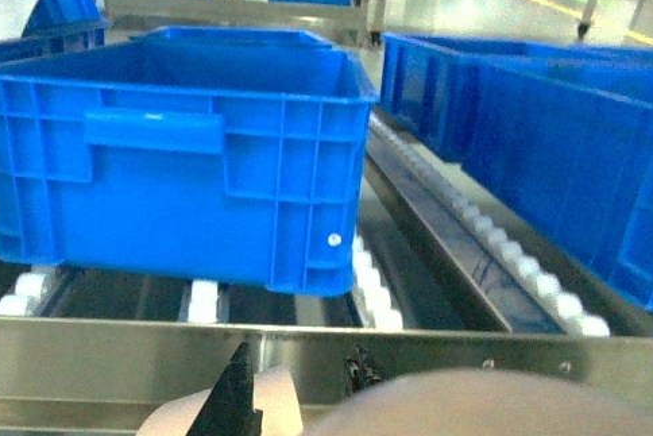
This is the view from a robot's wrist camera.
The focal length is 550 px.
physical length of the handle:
0.103 m
